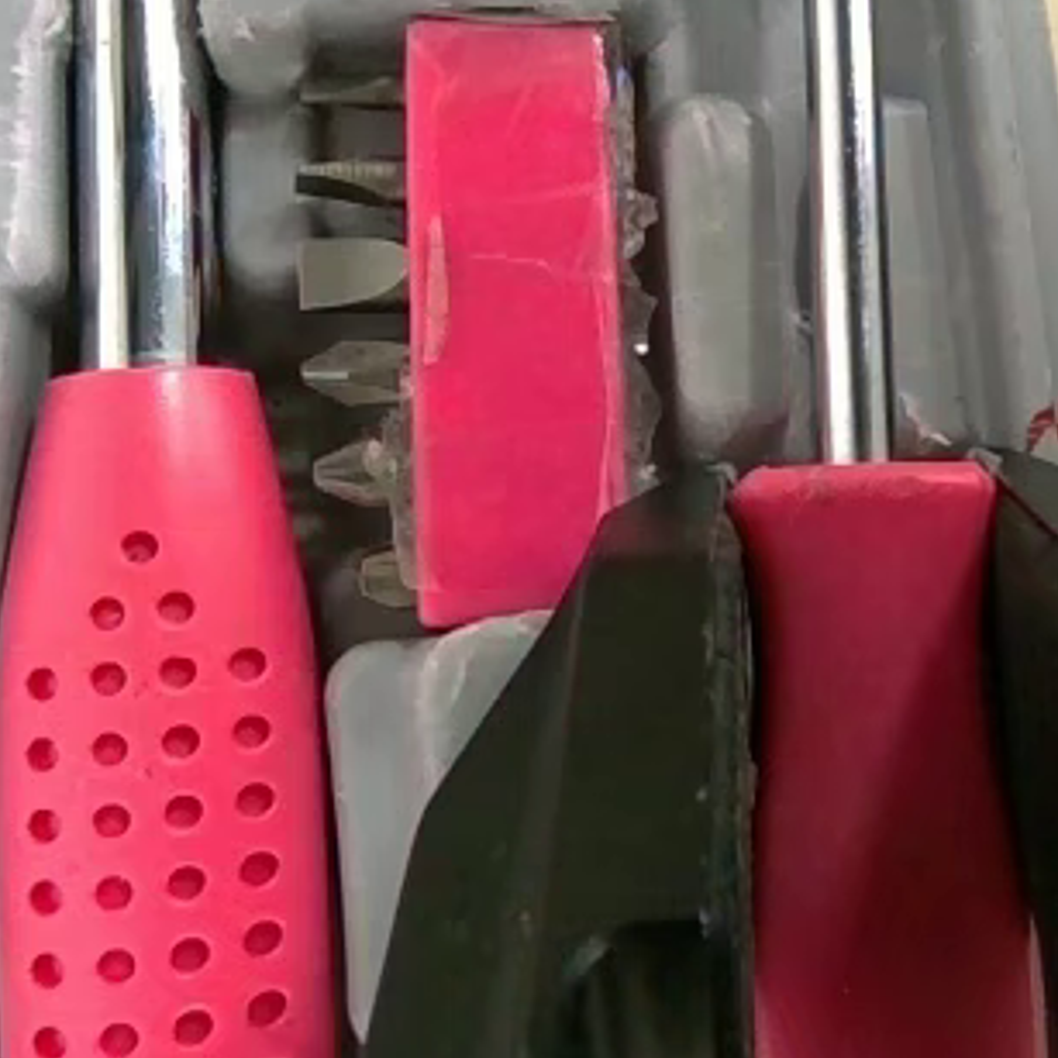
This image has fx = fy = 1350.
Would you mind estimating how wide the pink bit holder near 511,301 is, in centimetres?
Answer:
1.5cm
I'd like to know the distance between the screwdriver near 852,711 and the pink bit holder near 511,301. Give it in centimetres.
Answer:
3.8cm
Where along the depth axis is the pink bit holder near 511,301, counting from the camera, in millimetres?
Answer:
99mm
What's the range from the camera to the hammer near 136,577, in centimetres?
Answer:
9.0cm
